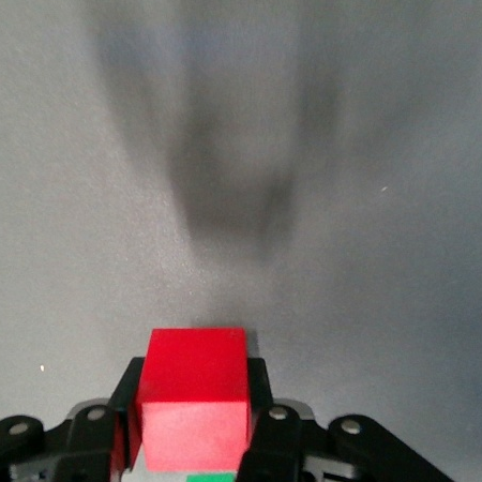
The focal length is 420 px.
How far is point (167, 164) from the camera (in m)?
0.173
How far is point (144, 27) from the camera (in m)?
0.146
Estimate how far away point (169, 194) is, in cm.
18.0
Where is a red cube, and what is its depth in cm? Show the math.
Pixel: (193, 394)
Edges: (193, 329), (193, 470)
Apparent size = 470 − 329 = 141 px
Real size ≈ 4.6 cm
Depth = focal length × real size / apparent size = 420 × 4.6 / 141 = 13.7 cm
